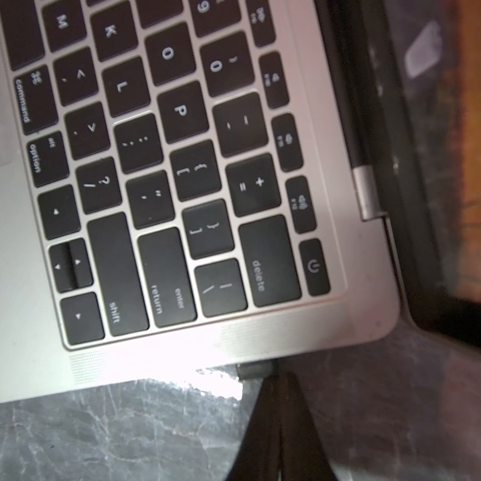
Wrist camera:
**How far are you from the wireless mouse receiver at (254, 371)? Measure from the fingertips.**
1.0 cm

